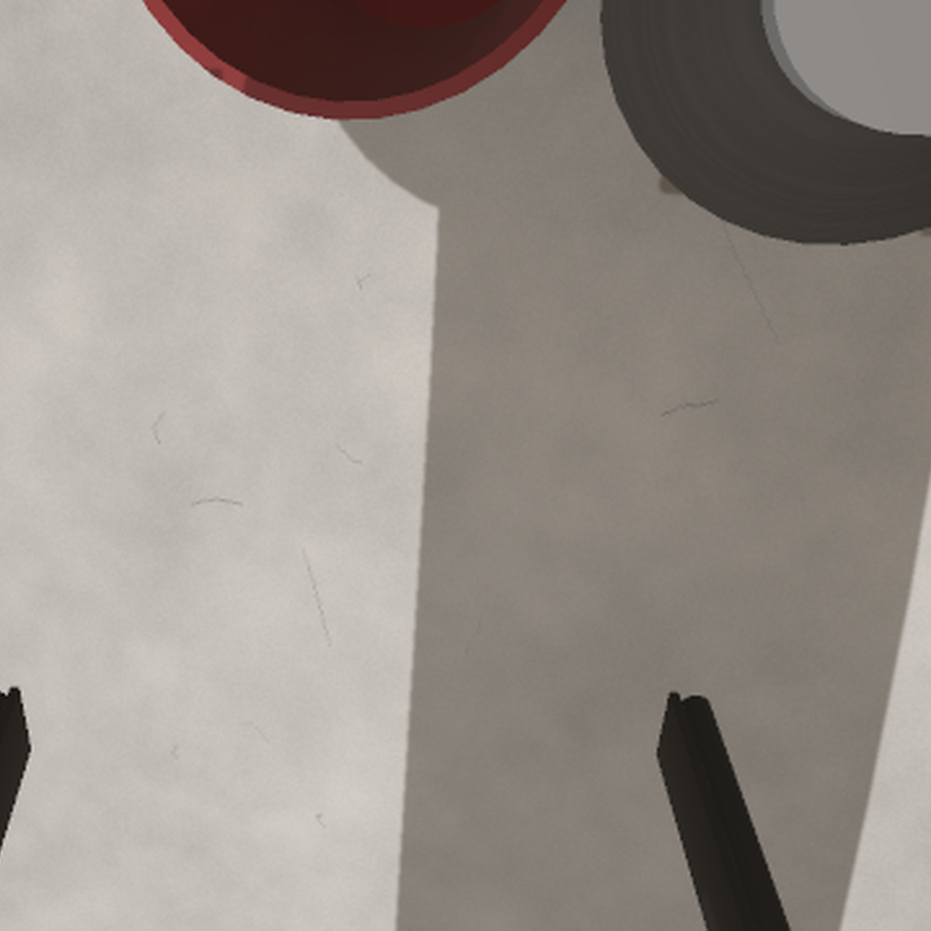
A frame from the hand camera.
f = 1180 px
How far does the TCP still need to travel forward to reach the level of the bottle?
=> That'd be 2.2 cm.
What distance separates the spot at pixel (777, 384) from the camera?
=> The camera is 28.0 cm from the spot at pixel (777, 384).
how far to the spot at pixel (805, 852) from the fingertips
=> 23.7 cm from the fingertips.
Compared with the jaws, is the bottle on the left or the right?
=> Right.
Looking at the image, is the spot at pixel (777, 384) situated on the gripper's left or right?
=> Right, I think.
